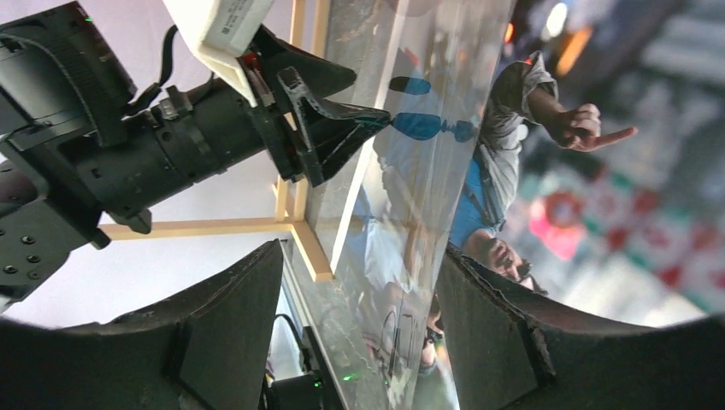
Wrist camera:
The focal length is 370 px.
Q1. Find the depth of point x=556, y=289.
A1. 170 mm

Q2. Need depth of point x=345, y=102 from the camera.
A2. 400 mm

Q3. From the camera's point of view, is point x=499, y=233 or point x=378, y=69 farther away?
A3. Point x=378, y=69

Q4. Estimate how far from the lens point x=185, y=311 is.
A4. 77 mm

